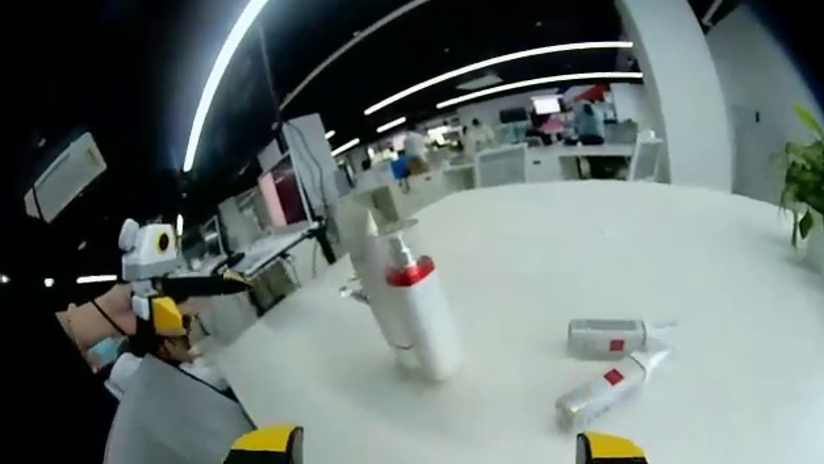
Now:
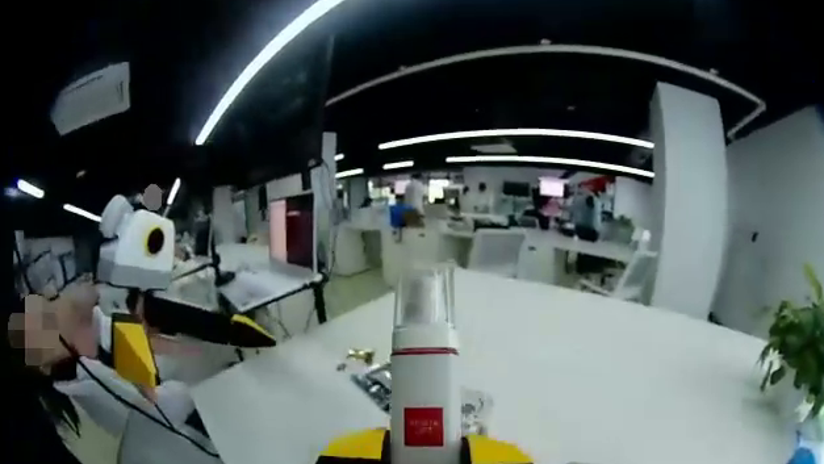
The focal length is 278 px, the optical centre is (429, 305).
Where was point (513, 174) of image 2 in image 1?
[506, 103]
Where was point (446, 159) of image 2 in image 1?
[436, 106]
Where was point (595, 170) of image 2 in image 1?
[586, 81]
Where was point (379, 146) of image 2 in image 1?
[365, 112]
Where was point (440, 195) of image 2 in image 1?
[442, 141]
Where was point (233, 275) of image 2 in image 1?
[243, 254]
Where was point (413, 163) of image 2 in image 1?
[405, 119]
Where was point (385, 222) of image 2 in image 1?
[389, 177]
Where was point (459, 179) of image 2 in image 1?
[456, 121]
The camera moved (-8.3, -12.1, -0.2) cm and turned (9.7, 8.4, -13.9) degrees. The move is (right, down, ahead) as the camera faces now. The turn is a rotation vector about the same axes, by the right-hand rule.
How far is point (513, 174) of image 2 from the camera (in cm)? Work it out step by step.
In image 1: (506, 103)
Lens distortion: too large to triangulate
Depth by eye: about 490.1 cm
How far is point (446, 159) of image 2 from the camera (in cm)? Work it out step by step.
In image 1: (436, 106)
Lens distortion: too large to triangulate
Depth by eye: about 526.7 cm
